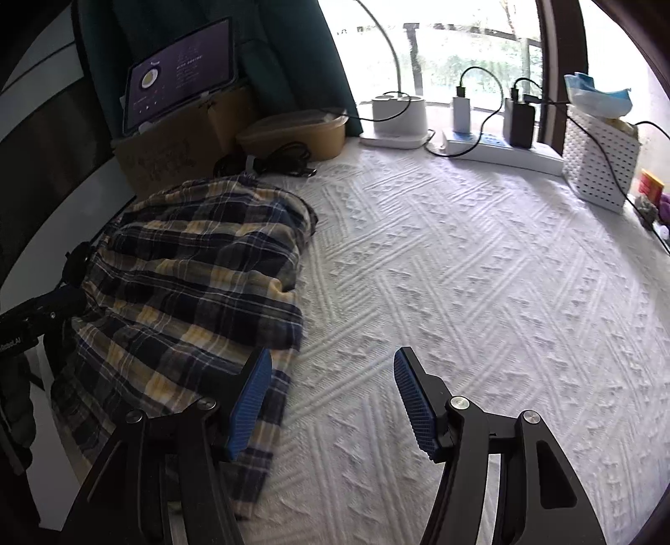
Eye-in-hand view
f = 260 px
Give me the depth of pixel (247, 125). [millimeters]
Roughly 358 millimeters from the viewpoint.
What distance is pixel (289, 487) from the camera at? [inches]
About 4.0 inches.
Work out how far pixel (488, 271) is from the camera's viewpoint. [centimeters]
16.5 centimeters.
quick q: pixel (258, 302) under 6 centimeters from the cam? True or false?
False.
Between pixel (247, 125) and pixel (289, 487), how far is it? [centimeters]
I'd say 47.0 centimeters.
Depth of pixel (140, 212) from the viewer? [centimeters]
It's roughly 19.8 centimeters from the lens.
